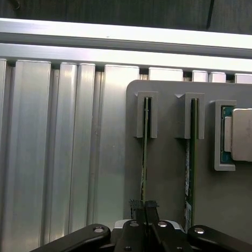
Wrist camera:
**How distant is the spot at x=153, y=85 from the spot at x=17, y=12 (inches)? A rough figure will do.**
45

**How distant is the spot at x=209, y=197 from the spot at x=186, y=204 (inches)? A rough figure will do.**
1

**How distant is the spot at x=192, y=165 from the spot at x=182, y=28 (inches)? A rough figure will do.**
41

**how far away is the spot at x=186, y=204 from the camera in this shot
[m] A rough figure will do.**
0.17

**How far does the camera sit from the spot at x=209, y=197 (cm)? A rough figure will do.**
18

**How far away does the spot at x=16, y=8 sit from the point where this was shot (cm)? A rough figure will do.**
103

